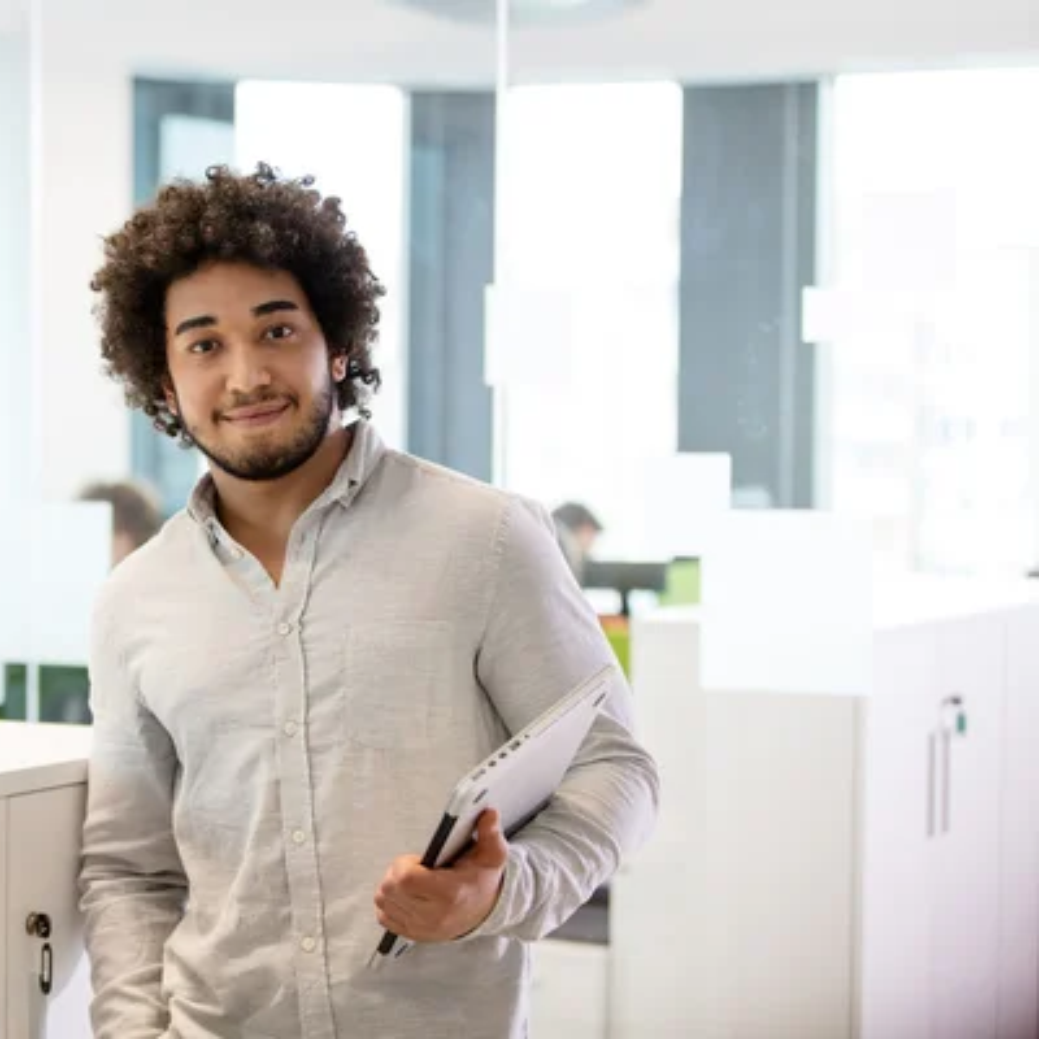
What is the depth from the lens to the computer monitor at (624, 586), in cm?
375.6
